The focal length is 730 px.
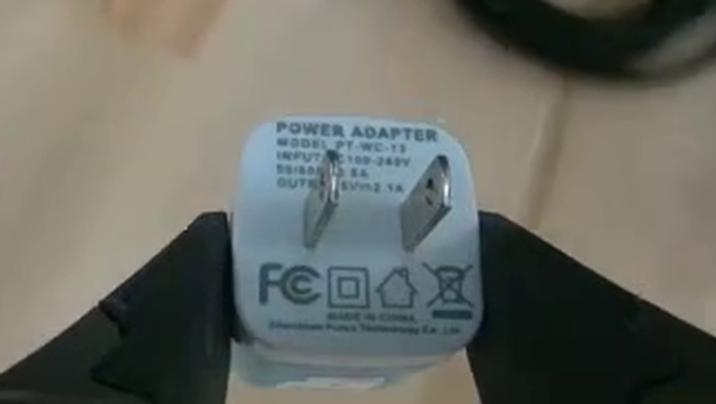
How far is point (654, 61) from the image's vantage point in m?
0.212

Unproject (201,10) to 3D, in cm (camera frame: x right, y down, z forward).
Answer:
(-4.5, -5.5, 20.2)

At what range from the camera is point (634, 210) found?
205 mm

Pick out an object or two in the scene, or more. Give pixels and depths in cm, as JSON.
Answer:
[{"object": "small white power adapter", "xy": [358, 233], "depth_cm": 9.5}]

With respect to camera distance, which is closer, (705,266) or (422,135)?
(422,135)

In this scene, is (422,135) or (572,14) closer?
(422,135)

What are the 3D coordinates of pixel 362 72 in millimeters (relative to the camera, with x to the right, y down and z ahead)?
(1, -37, 204)

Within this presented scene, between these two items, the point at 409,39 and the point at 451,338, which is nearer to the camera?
the point at 451,338

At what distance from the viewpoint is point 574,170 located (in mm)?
205

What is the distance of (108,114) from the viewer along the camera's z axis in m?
0.194

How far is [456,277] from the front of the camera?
0.095 metres

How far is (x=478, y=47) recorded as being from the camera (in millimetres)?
209

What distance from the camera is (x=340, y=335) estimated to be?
0.301ft

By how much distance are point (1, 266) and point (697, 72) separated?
20.0 centimetres

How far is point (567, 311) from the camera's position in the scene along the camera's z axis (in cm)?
7.9

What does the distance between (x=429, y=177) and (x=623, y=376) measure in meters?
0.036

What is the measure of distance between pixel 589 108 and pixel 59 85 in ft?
0.489
